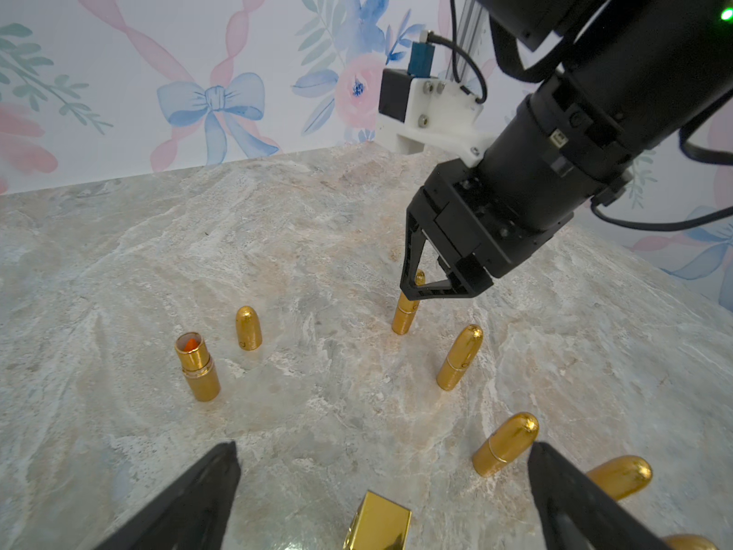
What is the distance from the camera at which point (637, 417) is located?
0.281 metres

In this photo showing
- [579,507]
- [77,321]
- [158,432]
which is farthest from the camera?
[77,321]

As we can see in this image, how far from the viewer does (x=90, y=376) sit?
0.245 metres

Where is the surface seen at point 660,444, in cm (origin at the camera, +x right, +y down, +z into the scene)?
(27.1, 14.6, 26.5)

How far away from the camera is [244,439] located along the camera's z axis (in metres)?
0.227

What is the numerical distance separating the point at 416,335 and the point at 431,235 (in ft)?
0.499

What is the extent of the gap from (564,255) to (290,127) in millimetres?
491

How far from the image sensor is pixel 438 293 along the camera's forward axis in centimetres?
21.9

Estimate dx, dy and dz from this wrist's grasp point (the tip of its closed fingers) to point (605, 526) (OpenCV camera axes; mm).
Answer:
(44, -3, -34)

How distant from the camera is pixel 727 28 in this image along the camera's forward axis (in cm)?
9.4

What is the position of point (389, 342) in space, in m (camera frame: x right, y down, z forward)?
(0.024, 0.062, 0.303)

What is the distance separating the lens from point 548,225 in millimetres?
162

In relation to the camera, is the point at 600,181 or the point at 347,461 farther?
the point at 347,461

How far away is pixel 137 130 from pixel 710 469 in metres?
0.717

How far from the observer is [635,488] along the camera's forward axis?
17.7 cm

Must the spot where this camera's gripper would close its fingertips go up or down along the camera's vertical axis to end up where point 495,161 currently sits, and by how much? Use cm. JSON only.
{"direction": "up", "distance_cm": 11.0}

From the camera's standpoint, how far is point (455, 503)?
21.5 cm

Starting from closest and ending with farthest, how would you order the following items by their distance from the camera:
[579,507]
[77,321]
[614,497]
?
[579,507], [614,497], [77,321]

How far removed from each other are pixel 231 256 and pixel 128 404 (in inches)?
6.36

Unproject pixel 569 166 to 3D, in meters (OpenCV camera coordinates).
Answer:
(0.094, -0.047, 0.137)

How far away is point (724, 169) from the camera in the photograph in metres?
0.416

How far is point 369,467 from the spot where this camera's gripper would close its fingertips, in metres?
0.153

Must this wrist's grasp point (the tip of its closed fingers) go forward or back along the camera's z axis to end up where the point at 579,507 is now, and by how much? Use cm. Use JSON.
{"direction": "back", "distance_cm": 2.7}

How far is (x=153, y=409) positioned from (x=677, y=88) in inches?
13.20

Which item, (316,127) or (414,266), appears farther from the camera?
(316,127)

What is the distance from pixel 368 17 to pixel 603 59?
1.704 ft
